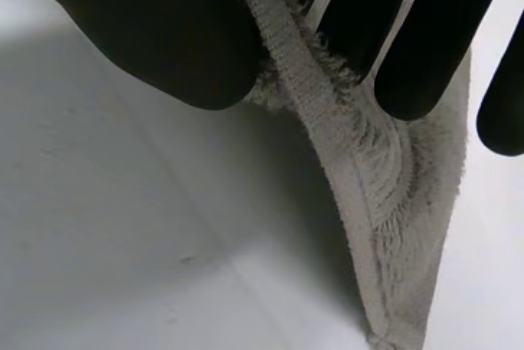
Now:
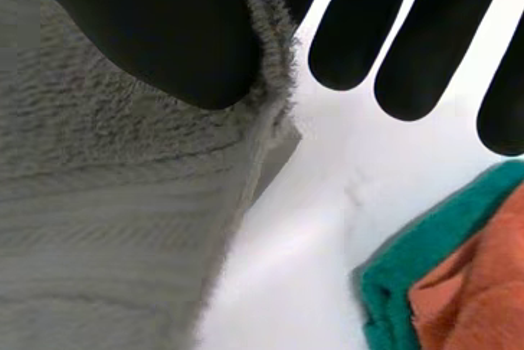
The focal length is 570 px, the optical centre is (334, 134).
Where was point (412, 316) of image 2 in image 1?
out of view
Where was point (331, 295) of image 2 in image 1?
out of view
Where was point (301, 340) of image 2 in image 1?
out of view
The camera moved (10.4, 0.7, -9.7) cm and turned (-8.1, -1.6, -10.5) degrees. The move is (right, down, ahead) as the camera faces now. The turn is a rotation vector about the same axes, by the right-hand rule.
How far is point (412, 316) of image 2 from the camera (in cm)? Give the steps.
Same point in image 1: out of view, so can't triangulate
Depth ≈ 31.0 cm
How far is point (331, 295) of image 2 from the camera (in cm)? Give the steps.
Same point in image 1: out of view, so can't triangulate
Depth ≈ 33.7 cm
